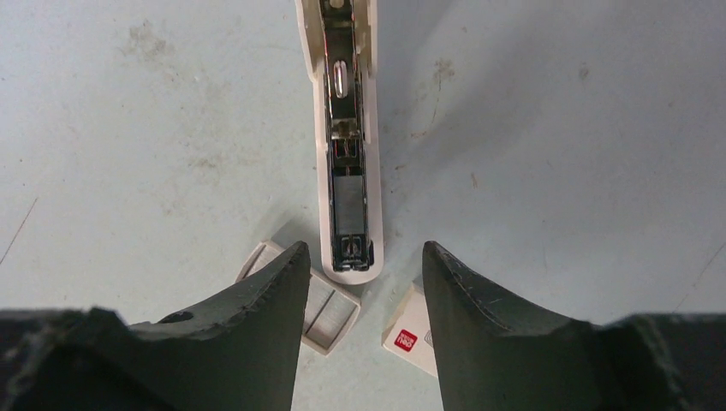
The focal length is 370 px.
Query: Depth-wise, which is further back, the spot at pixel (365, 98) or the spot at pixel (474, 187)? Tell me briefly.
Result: I think the spot at pixel (474, 187).
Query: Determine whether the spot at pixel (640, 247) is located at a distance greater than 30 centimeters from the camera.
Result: no
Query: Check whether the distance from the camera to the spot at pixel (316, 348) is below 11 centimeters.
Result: no
